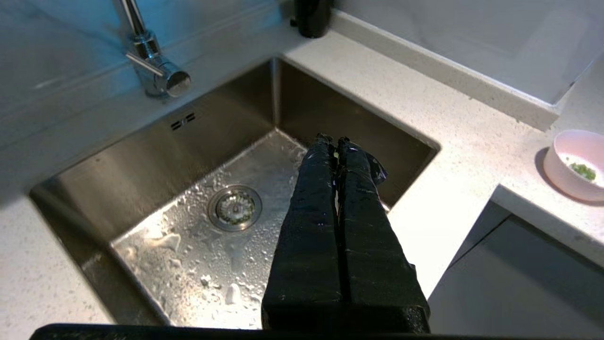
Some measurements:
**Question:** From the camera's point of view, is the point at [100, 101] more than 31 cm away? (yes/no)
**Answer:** Yes

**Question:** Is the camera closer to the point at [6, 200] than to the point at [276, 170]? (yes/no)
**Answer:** Yes

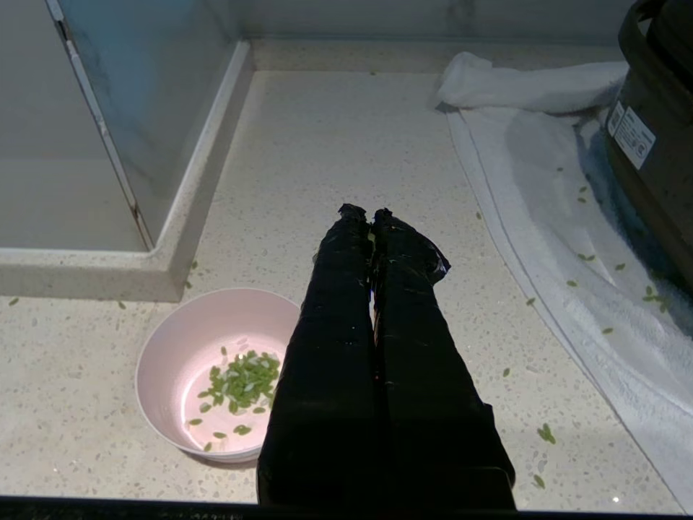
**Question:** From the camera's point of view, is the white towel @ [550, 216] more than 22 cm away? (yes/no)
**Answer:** Yes

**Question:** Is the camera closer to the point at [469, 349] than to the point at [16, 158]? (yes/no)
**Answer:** No

